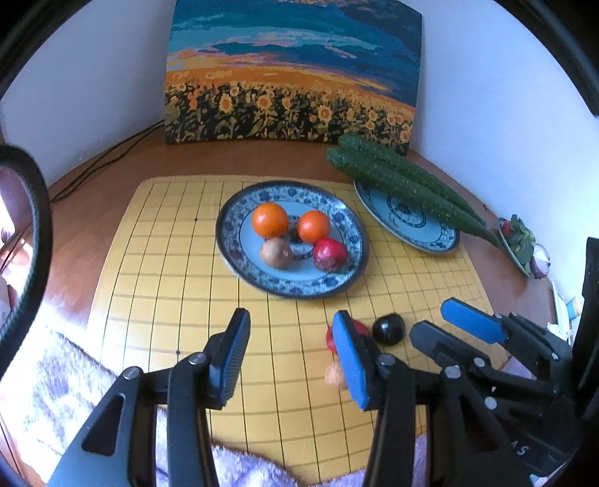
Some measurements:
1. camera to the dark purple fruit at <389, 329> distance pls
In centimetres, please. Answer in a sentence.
Measured from the camera, the dark purple fruit at <389, 329> is 16.1 centimetres away.
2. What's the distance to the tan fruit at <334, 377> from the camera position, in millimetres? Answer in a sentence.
The z-distance from the camera to the tan fruit at <334, 377> is 137 millimetres.
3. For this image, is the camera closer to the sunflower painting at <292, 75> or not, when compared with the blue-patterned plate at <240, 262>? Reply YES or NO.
NO
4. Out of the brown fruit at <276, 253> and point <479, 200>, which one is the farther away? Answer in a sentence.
In terms of distance to the camera, between the brown fruit at <276, 253> and point <479, 200> the larger belongs to point <479, 200>.
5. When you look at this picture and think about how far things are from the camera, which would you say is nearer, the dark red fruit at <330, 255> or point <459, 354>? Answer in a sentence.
Of the dark red fruit at <330, 255> and point <459, 354>, the camera is closer to point <459, 354>.
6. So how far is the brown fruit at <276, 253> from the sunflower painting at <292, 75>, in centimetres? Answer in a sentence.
The estimated distance from the sunflower painting at <292, 75> to the brown fruit at <276, 253> is 31.9 centimetres.
